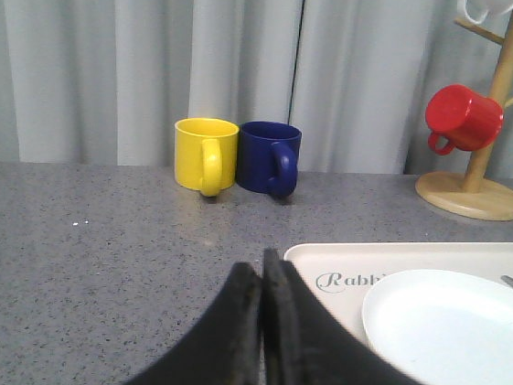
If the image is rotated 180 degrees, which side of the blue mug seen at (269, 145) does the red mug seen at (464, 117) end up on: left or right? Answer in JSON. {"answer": "left"}
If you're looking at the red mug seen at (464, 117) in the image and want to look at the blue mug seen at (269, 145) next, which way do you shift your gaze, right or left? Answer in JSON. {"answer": "left"}
